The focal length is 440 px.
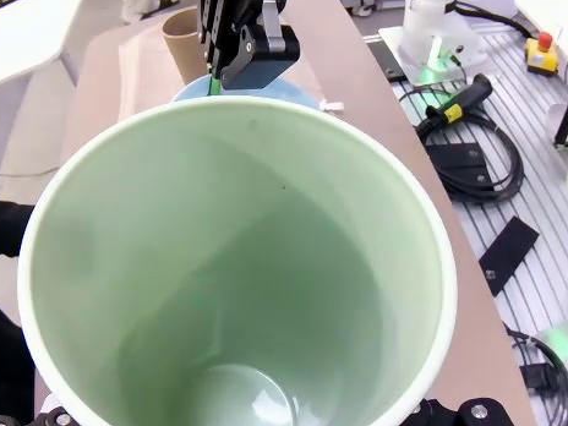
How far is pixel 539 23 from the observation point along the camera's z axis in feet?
3.160

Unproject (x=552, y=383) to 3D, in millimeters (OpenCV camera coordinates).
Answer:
(384, 239, 518)

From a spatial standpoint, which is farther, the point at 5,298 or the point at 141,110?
the point at 5,298

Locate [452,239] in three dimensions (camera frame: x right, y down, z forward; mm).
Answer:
(220, 34, 552)

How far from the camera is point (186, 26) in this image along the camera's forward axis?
664 millimetres

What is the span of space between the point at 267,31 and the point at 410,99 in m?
0.770

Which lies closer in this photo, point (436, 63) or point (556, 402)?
point (556, 402)

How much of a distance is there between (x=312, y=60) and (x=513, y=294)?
0.541 m

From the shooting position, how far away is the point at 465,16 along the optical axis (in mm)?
1084

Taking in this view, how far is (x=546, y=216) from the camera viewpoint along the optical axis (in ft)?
2.349

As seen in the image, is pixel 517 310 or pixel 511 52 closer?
pixel 517 310

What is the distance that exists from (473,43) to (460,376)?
78.7 cm

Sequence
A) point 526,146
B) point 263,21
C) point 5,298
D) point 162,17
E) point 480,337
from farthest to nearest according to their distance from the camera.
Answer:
point 5,298 > point 162,17 > point 526,146 > point 480,337 > point 263,21

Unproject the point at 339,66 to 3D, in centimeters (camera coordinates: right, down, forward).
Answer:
(10.3, -26.6, 77.7)

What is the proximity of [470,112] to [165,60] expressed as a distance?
63.6cm

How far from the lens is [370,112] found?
2.298ft

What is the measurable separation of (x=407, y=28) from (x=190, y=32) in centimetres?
51.9

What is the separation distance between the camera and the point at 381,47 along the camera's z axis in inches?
40.47

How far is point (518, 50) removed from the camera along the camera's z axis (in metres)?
0.999

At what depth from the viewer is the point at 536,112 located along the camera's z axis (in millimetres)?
867

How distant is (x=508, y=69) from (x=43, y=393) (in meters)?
1.145

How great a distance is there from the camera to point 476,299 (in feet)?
1.648

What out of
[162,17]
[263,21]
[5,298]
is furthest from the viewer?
[5,298]
